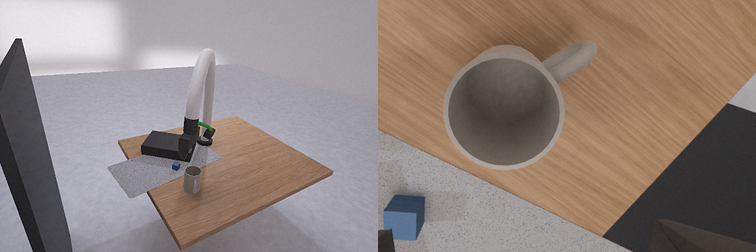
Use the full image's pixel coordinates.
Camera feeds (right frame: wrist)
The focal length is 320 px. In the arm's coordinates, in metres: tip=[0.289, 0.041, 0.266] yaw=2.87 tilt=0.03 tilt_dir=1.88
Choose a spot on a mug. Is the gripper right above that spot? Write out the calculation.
Mug: pixel (510, 103)
Going straight down, the gripper lands at: (517, 114)
Offset right in the image: about -0.005 m
Offset up in the image: about 0.010 m
Image right, in the arm's axes = (cos(yaw), sin(yaw)) = (cos(2.87), sin(2.87)) = (-0.963, 0.268)
Image up, in the arm's axes = (-sin(yaw), cos(yaw)) = (-0.268, -0.963)
Move = offset right * image right + offset up * image up = -0.005 * (-0.963, 0.268) + 0.010 * (-0.268, -0.963) = (0.002, -0.011) m
Target = tip + move = (0.289, 0.041) + (0.002, -0.011) = (0.291, 0.030) m
Length of the move = sqrt(0.002^2 + (-0.011)^2) = 0.011 m
Lined up (within 0.02 m)? 0.011 < 0.02, so yes
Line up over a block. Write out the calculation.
Block: pixel (405, 216)
Going straight down, the gripper lands at: (517, 114)
Offset right in the image: about -0.099 m
Offset up in the image: about -0.081 m
Image right, in the arm's axes = (cos(yaw), sin(yaw)) = (cos(2.87), sin(2.87)) = (-0.963, 0.268)
Image up, in the arm's axes = (-sin(yaw), cos(yaw)) = (-0.268, -0.963)
Move = offset right * image right + offset up * image up = -0.099 * (-0.963, 0.268) + (-0.081) * (-0.268, -0.963) = (0.117, 0.051) m
Target = tip + move = (0.289, 0.041) + (0.117, 0.051) = (0.406, 0.092) m
Length of the move = sqrt(0.117^2 + 0.051^2) = 0.128 m
Lined up already (within 0.02 m)? 0.128 >= 0.02, so no
